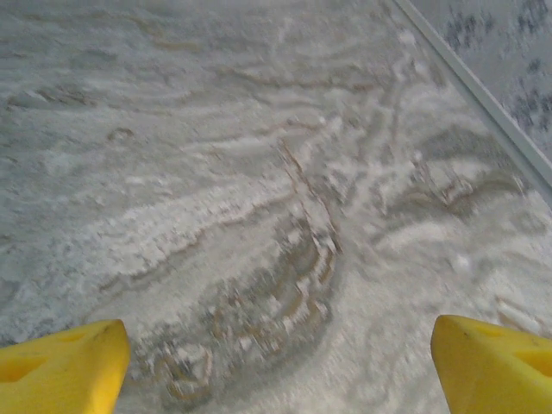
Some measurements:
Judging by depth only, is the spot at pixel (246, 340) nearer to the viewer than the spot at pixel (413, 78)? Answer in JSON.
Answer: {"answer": true}
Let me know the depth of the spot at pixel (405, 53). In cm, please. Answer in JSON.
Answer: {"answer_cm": 26.5}
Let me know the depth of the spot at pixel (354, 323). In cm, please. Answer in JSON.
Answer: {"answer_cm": 15.4}
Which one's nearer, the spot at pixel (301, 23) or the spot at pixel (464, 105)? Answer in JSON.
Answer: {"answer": "spot at pixel (464, 105)"}
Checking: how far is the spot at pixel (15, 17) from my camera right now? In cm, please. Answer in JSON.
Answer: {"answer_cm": 25.0}
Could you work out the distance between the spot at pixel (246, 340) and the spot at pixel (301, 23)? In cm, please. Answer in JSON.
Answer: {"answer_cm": 24.8}
